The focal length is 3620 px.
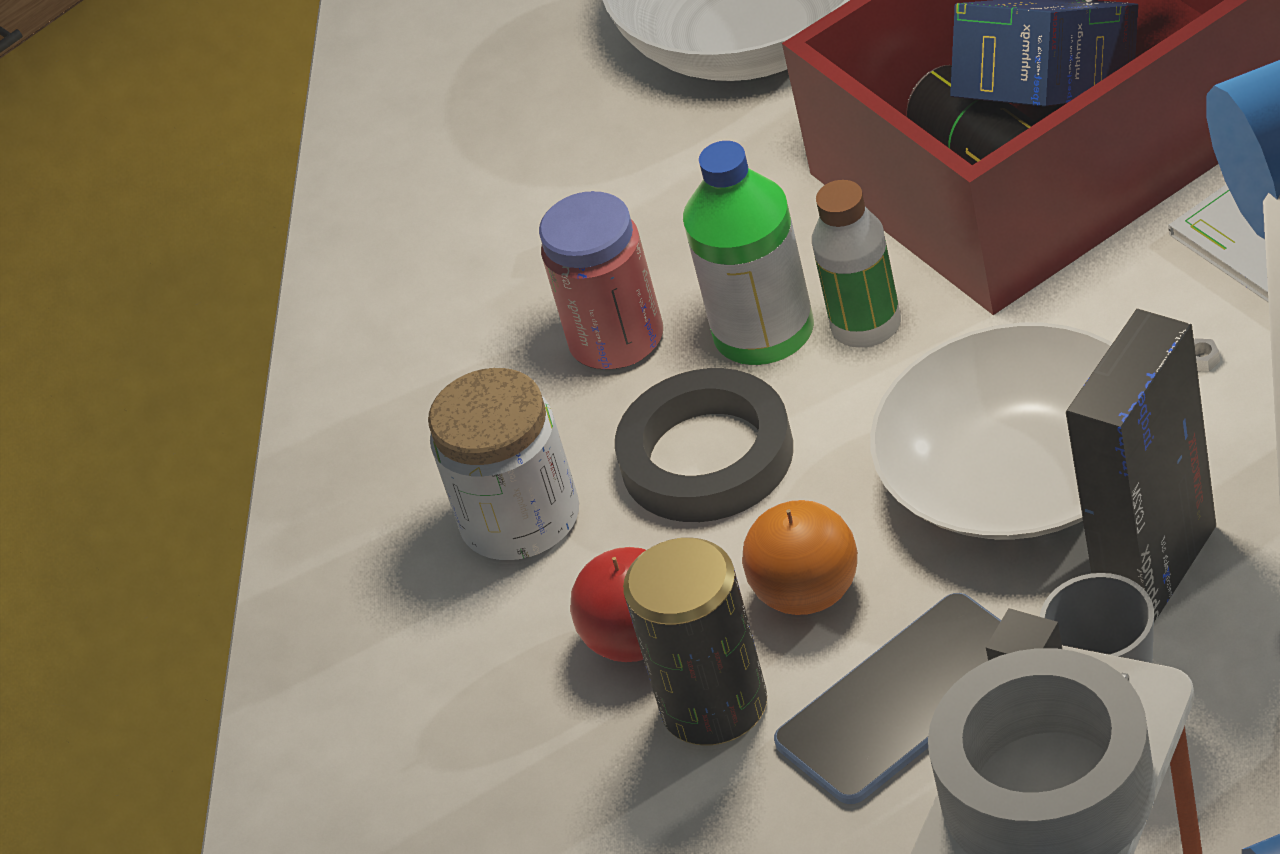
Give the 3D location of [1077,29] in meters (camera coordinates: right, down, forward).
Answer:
(0.290, -0.264, 2.402)

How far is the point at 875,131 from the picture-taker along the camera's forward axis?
7.784 feet

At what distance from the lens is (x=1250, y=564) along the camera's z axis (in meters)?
2.190

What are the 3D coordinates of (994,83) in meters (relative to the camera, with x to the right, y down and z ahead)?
(0.235, -0.228, 2.404)

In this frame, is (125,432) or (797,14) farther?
(125,432)

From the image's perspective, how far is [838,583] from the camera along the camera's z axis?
2.198m

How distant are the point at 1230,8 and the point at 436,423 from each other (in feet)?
1.925

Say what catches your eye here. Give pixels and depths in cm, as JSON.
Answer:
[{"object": "box", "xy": [1144, 457], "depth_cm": 208.6}, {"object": "jar", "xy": [502, 464], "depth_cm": 224.6}]

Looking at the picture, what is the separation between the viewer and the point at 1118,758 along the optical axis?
5.962 feet

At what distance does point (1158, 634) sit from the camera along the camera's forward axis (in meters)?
2.167

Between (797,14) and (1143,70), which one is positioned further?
(797,14)

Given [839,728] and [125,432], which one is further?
[125,432]

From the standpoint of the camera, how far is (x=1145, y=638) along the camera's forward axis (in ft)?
6.742

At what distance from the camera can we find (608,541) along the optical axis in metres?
2.306

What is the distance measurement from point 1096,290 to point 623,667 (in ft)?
1.364

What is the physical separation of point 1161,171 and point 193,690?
4.327 feet

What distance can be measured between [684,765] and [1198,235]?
51.6 centimetres

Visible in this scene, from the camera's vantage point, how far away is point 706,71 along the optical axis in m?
2.535
